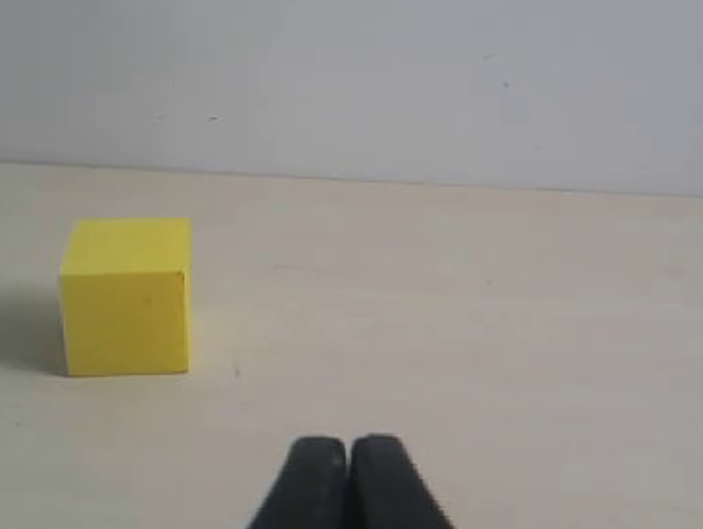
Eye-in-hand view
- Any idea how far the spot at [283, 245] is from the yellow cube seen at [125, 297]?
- Approx. 159 millimeters
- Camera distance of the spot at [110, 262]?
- Approx. 441 millimeters
